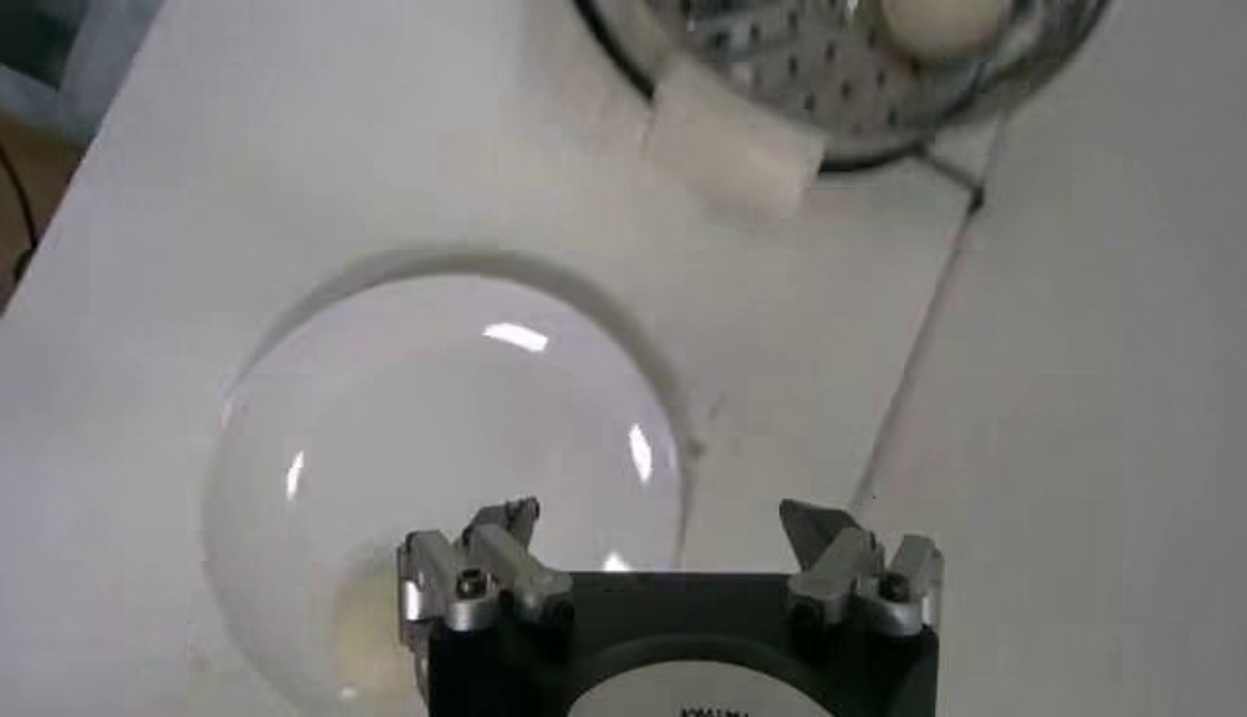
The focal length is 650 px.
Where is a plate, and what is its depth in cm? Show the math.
Position in the image: (453, 396)
Opposite edges: (217, 595), (632, 362)
Size in pixels = √((632 − 217)² + (595 − 362)²) = 476 px
Real size ≈ 30.7 cm
Distance from the camera = focal length × real size ÷ size in pixels = 650 × 30.7 ÷ 476 = 41.9 cm
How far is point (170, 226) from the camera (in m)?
0.405
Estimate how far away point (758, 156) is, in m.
0.295
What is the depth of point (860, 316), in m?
0.525
